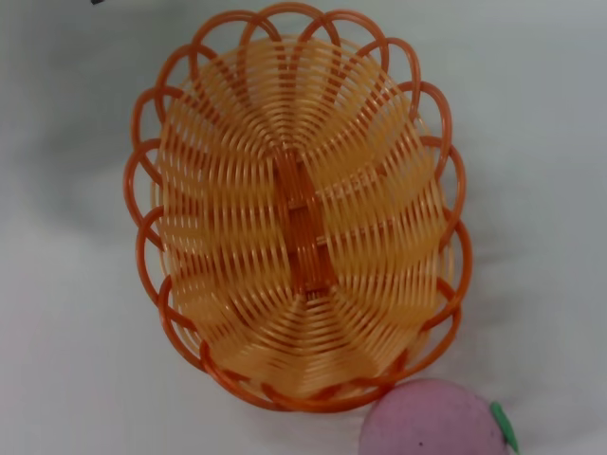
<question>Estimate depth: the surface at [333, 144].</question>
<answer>In this image, the depth of the surface at [333, 144] is roughly 10.4 in.</answer>
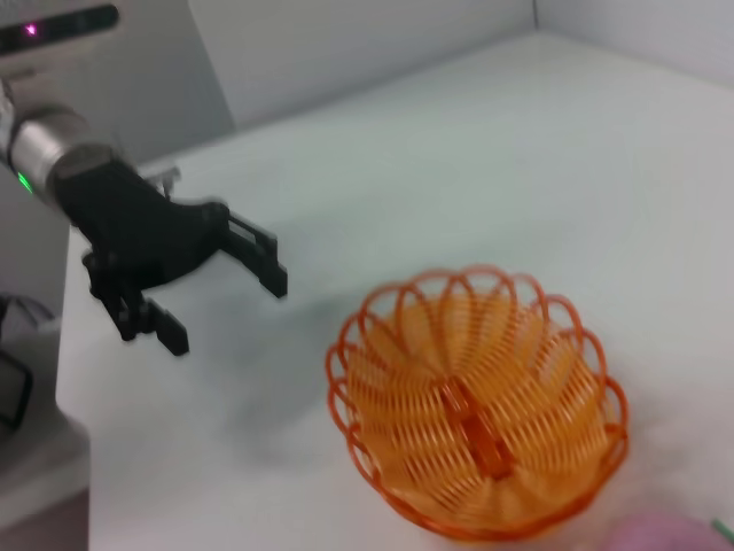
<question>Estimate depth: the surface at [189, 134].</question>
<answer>In this image, the depth of the surface at [189, 134] is roughly 43.9 in.</answer>
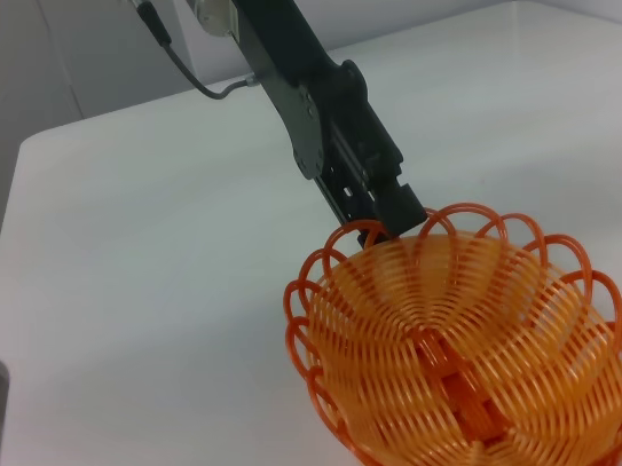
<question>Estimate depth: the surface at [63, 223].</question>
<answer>In this image, the depth of the surface at [63, 223] is roughly 20.7 in.</answer>
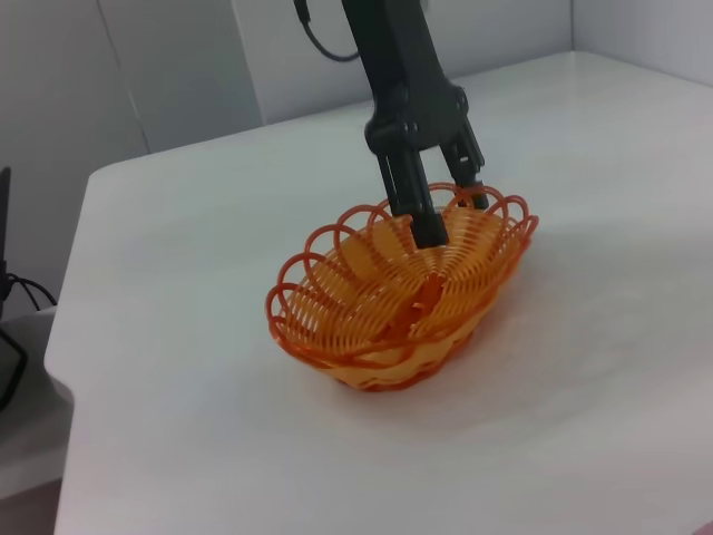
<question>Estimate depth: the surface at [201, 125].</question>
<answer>In this image, the depth of the surface at [201, 125] is roughly 42.8 in.</answer>
